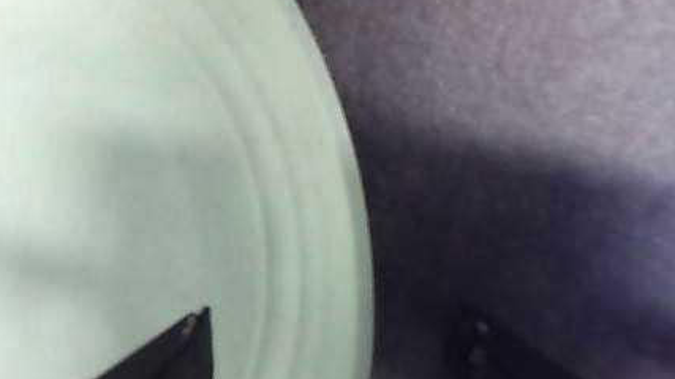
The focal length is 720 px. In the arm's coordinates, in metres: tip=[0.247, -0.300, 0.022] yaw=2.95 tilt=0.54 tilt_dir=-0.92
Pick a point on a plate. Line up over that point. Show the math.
Plate: at (86, 142)
Going straight down, the gripper lands at: (337, 327)
Offset right in the picture ≈ -0.059 m
Offset up in the picture ≈ 0.036 m
Picture right, in the arm's axes = (cos(yaw), sin(yaw)) = (cos(2.95), sin(2.95)) = (-0.982, 0.190)
Picture up, in the arm's axes = (-sin(yaw), cos(yaw)) = (-0.190, -0.982)
Move = offset right × picture right + offset up × picture up = -0.059 × (-0.982, 0.190) + 0.036 × (-0.190, -0.982) = (0.051, -0.047) m
New position = tip + move = (0.247, -0.300) + (0.051, -0.047) = (0.298, -0.347) m
Length of the move = √(0.051² + (-0.047)²) = 0.069 m
Already lined up (within 0.02 m)? 0.069 ≥ 0.02, so no
